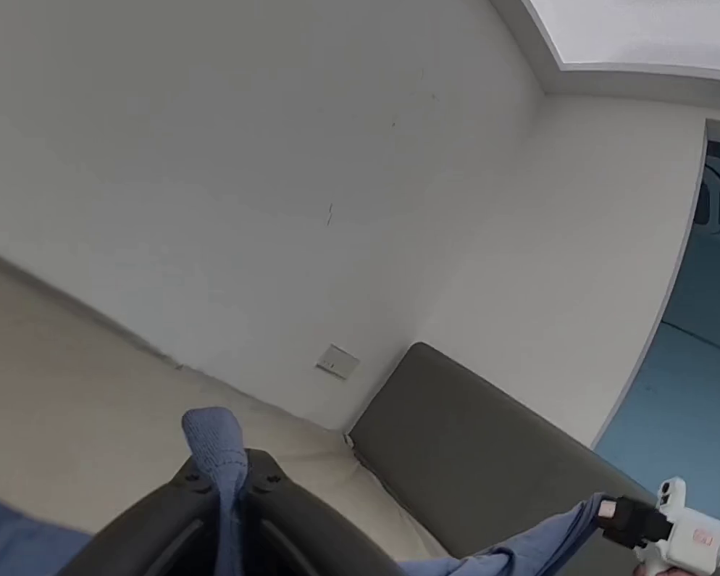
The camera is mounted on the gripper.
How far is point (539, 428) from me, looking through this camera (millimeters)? 1165 mm
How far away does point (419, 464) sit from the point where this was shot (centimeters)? 135.0 cm
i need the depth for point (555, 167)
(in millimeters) 1641 mm
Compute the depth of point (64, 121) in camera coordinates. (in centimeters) 76.2 cm
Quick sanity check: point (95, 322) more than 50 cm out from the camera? Yes
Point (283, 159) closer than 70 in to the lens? Yes
